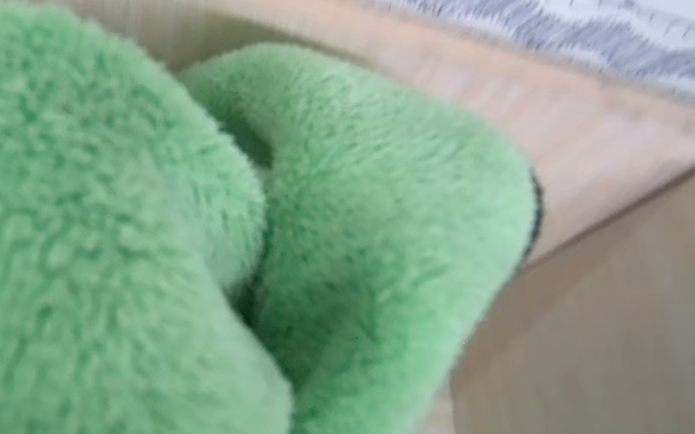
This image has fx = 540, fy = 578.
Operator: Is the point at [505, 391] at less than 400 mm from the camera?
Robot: yes
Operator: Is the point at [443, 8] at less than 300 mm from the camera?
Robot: no
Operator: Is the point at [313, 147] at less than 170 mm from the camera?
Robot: yes
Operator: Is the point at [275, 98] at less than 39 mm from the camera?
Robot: no
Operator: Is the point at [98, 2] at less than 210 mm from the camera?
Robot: yes
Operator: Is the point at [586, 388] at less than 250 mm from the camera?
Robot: yes
